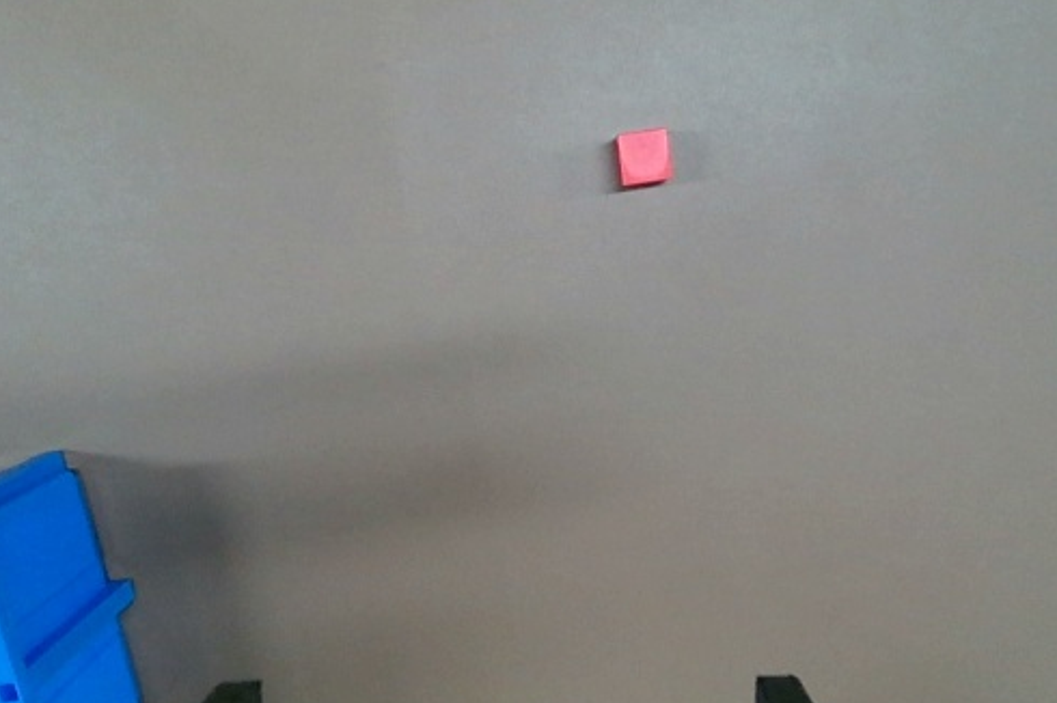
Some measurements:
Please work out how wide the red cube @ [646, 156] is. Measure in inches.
1.5
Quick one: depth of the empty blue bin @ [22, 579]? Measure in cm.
57.0
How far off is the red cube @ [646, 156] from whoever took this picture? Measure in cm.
58.0
